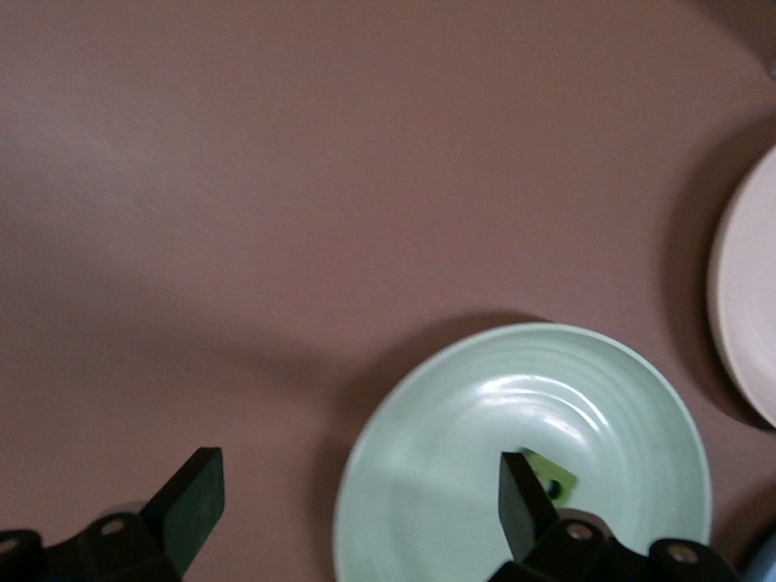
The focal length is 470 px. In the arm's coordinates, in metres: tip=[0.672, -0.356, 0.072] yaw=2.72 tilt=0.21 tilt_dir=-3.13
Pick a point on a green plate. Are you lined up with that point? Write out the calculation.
Green plate: at (555, 391)
Spot straight below the gripper: (343, 418)
Offset right in the picture ≈ 0.114 m
Offset up in the picture ≈ 0.010 m
Picture right, in the arm's axes = (cos(yaw), sin(yaw)) = (cos(2.72), sin(2.72)) = (-0.912, 0.409)
Picture up, in the arm's axes = (-sin(yaw), cos(yaw)) = (-0.409, -0.912)
Move = offset right × picture right + offset up × picture up = 0.114 × (-0.912, 0.409) + 0.010 × (-0.409, -0.912) = (-0.108, 0.038) m
Target = tip + move = (0.672, -0.356) + (-0.108, 0.038) = (0.564, -0.318) m
Length of the move = √((-0.108)² + 0.038²) = 0.114 m
Lined up (within 0.02 m)? 0.114 ≥ 0.02, so no
